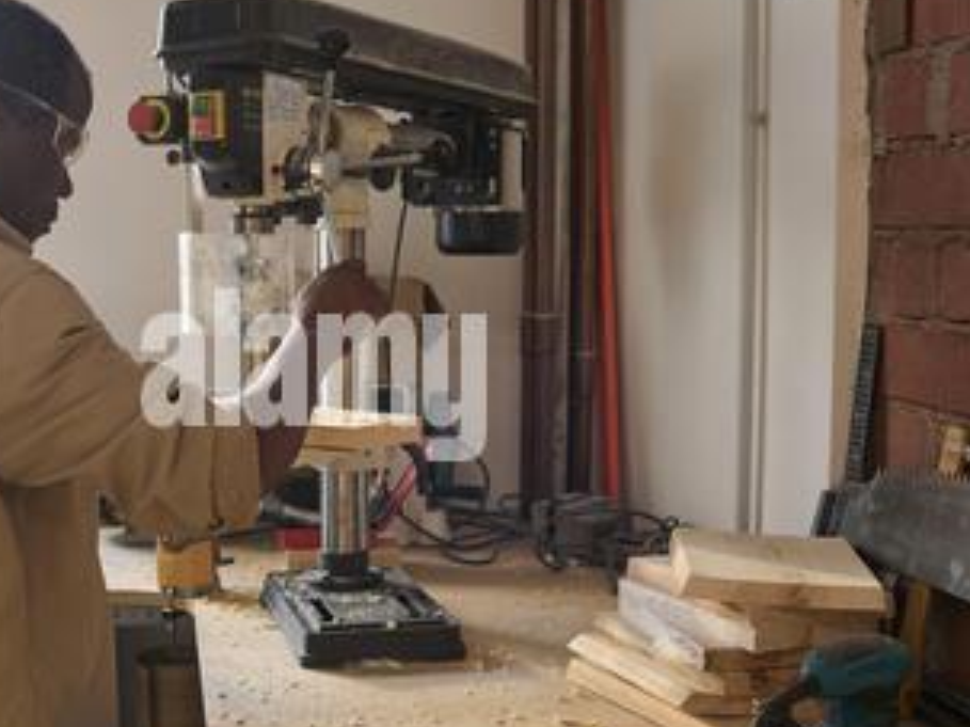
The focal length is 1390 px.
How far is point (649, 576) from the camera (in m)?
1.55
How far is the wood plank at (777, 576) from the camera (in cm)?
139.1
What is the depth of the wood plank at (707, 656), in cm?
142.0
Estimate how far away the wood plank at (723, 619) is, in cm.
142.9
